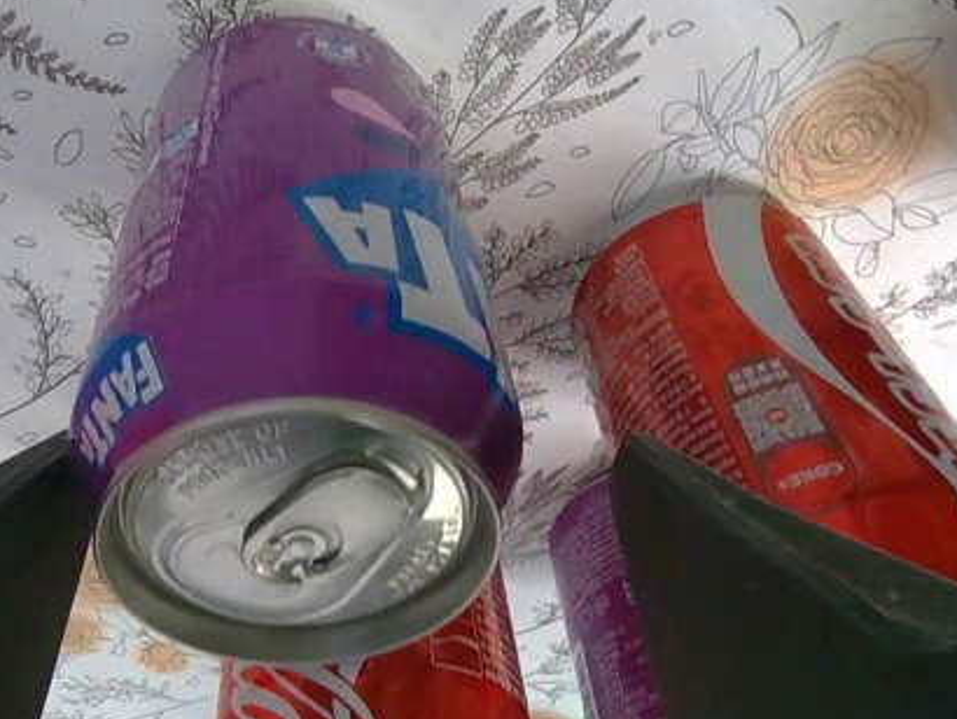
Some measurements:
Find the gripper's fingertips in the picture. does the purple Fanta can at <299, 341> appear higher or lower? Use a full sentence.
The purple Fanta can at <299, 341> is higher in the picture.
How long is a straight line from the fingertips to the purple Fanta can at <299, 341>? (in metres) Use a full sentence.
Distance from the claw tips to the purple Fanta can at <299, 341> is estimated at 0.044 metres.
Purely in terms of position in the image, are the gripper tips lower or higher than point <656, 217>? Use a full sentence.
In the image, the gripper tips appear lower than point <656, 217>.
